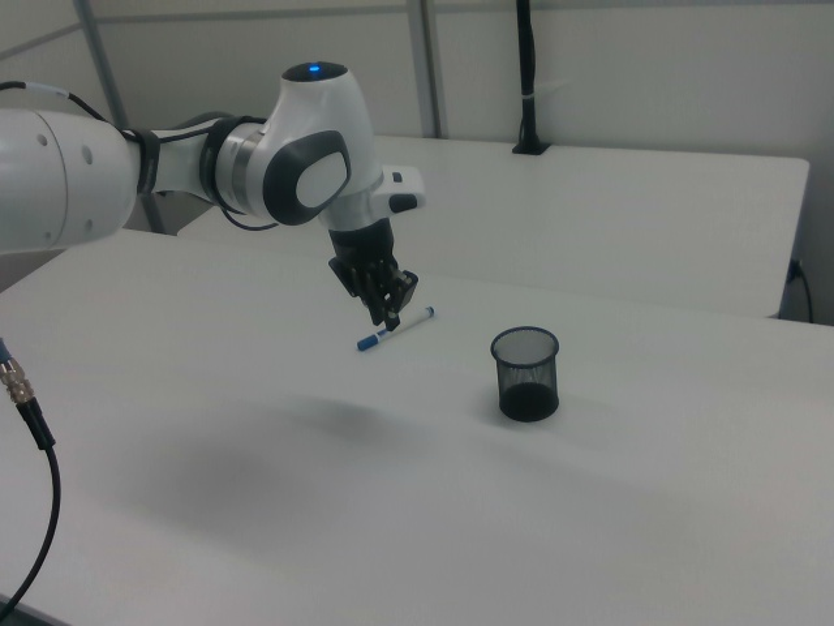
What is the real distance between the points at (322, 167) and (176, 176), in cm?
15.4
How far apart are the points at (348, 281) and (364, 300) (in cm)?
3.3
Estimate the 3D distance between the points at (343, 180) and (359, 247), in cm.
11.7
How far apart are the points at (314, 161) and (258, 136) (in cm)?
6.5
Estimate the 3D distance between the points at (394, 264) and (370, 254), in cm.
4.0
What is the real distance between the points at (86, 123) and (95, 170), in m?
0.04
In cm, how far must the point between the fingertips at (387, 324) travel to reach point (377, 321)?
1.4
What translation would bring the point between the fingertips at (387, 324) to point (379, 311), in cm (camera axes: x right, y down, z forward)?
-1.0, -1.7, -0.2
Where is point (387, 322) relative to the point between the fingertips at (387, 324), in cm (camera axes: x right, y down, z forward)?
0.1, -0.2, -2.5
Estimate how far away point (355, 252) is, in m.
0.93
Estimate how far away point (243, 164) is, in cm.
79.0
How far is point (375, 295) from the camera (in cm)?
99.5
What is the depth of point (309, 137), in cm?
79.6
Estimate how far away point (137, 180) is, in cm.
65.9
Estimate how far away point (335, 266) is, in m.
1.02
